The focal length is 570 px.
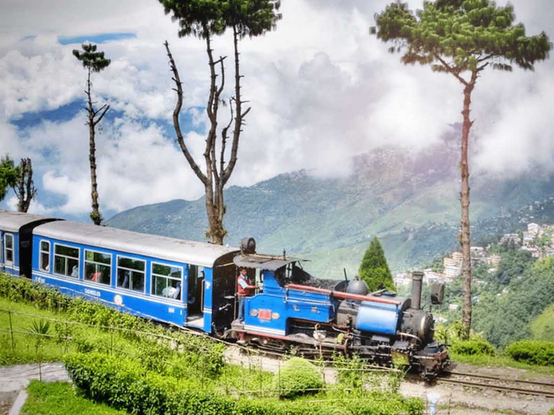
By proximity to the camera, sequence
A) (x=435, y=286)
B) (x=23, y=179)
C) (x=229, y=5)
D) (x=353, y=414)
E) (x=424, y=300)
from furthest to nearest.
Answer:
(x=424, y=300)
(x=23, y=179)
(x=229, y=5)
(x=435, y=286)
(x=353, y=414)

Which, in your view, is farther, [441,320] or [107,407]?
[441,320]

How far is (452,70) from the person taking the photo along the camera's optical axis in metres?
18.0

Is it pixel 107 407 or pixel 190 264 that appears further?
pixel 190 264

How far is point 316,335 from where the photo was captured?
14.8 m

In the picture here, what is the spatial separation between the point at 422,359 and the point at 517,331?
1438cm

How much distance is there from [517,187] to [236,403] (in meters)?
51.9

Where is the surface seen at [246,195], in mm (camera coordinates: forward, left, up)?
(79563, 4337, 1635)

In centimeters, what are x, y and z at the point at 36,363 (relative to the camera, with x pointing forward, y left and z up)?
(1337, 565, -368)

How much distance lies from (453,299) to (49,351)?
22763mm

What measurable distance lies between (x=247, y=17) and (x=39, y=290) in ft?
38.6

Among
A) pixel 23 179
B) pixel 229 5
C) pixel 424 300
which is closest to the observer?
pixel 229 5

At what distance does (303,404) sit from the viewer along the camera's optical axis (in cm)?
1094

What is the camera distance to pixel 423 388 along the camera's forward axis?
1331cm

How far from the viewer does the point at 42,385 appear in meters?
12.1

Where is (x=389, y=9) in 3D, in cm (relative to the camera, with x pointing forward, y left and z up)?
(1913, -379, 666)

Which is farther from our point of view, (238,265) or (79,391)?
(238,265)

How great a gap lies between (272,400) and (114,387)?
3239mm

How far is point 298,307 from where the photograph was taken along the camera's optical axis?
1485cm

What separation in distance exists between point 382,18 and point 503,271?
19938 millimetres

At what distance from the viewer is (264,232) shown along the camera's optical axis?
7837 cm

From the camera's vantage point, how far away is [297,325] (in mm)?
15250

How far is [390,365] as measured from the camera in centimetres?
1403
